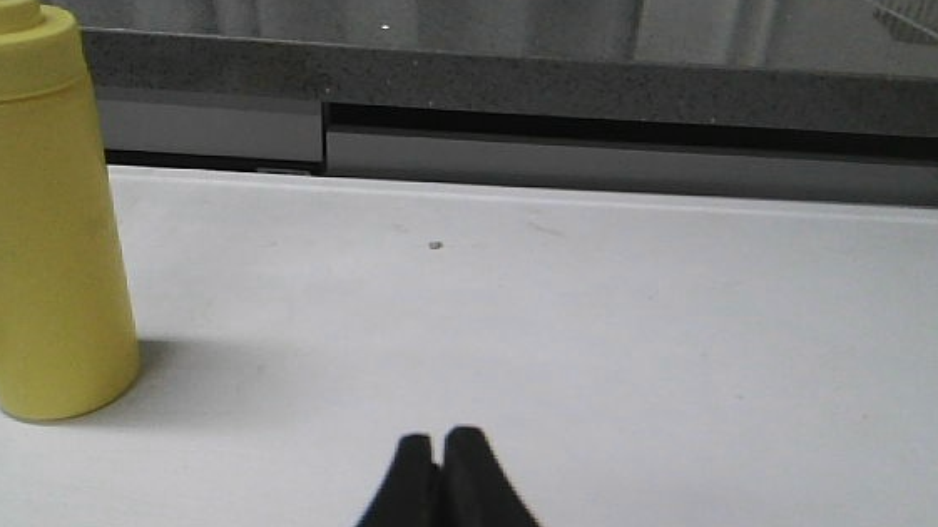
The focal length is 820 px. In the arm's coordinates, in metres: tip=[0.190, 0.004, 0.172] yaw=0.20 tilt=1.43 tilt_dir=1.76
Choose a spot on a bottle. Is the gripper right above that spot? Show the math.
Bottle: pixel (4, 117)
Spot straight below the gripper: below the picture
Gap right in the picture ≈ -0.153 m
Gap up in the picture ≈ 0.190 m
Picture right, in the arm's axes = (cos(yaw), sin(yaw)) = (cos(0.20), sin(0.20)) = (0.980, 0.199)
Picture up, in the arm's axes = (-sin(yaw), cos(yaw)) = (-0.199, 0.980)
Move = gap right × picture right + gap up × picture up = -0.153 × (0.980, 0.199) + 0.190 × (-0.199, 0.980) = (-0.188, 0.156) m
Target = tip + move = (0.190, 0.004) + (-0.188, 0.156) = (0.002, 0.160) m
Distance to move = √((-0.188)² + 0.156²) = 0.244 m
Lined up (within 0.02 m)? 0.244 ≥ 0.02, so no
